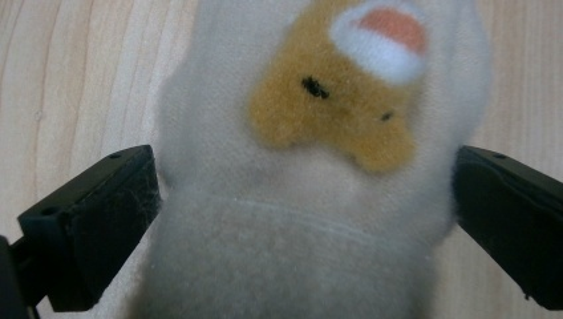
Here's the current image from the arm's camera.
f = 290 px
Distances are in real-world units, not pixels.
Can you estimate how far the spot at <493, 84> is from the spot at <511, 161>?
5.8 centimeters
How far away from the viewer does the spot at <303, 253> sit?
6.2 centimeters
At what distance from the camera does the spot at <538, 150> appear?
11.1 centimeters
Which is farther out, the spot at <522, 110> or the spot at <223, 251>?
The spot at <522, 110>
